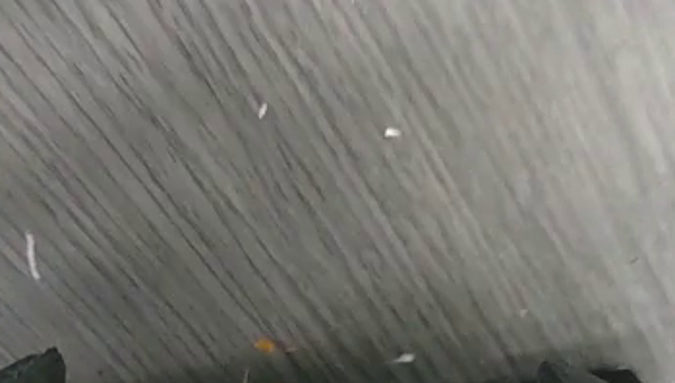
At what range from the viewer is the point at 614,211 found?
164 millimetres

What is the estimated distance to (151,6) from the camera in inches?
5.48

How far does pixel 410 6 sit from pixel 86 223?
0.070 metres

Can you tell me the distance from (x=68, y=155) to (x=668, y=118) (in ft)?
0.357

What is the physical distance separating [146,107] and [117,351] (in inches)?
2.02

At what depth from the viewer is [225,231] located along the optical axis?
0.514 ft

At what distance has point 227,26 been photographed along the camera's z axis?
0.142 metres

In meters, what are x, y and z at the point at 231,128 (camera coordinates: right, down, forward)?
(-0.019, -0.011, 0.149)

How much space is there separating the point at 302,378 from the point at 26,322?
0.057m

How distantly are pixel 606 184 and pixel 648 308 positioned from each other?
0.104 feet

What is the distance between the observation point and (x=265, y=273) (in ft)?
0.529

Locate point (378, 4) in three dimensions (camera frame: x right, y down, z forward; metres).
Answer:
(0.007, -0.031, 0.143)

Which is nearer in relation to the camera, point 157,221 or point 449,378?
point 157,221

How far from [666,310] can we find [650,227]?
21 millimetres

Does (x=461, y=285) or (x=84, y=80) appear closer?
(x=84, y=80)

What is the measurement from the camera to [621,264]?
6.65 inches

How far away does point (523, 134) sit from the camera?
15.5 centimetres

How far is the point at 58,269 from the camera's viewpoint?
15.6cm

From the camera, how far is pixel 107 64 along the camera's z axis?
0.142 meters

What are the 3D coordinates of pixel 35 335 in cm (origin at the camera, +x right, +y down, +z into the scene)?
(-5.9, 2.8, 16.1)
